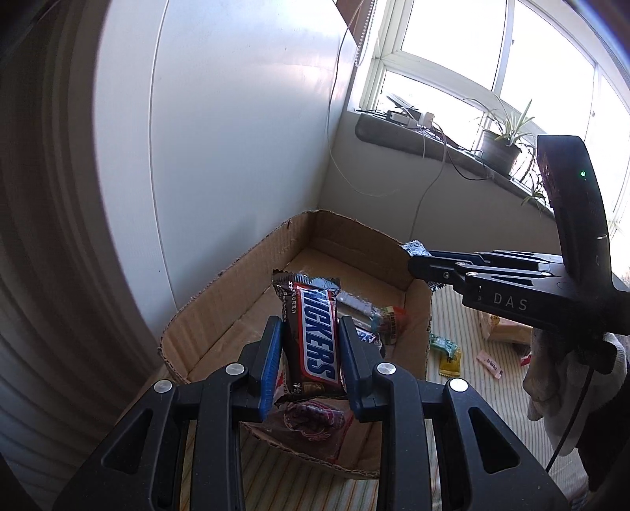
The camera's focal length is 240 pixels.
Is the spot at <196, 368> out past 30cm from the camera?
No.
what depth is the reddish packet at <315, 421> at
12.8cm.
As seen in the photo, which lies farther from the camera: the spot at <235, 311> or the spot at <280, 345>?
The spot at <235, 311>.
